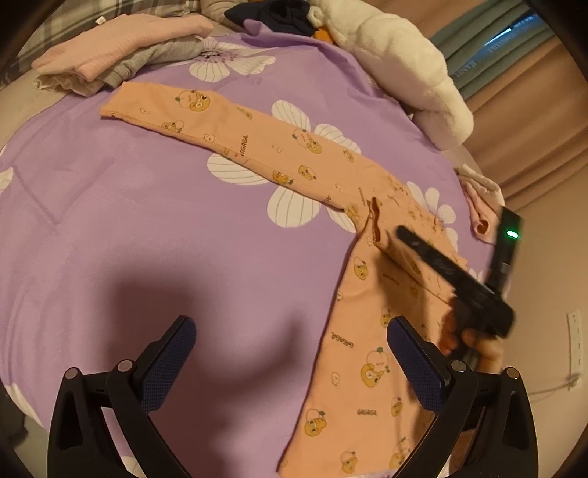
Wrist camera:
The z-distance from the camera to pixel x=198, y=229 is 17.6 cm.
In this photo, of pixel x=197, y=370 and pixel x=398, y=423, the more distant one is pixel x=398, y=423.
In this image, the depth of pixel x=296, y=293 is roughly 20.2 cm.
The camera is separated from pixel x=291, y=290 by 20.1 cm.
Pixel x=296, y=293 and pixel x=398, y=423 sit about 21.5 cm from each other.
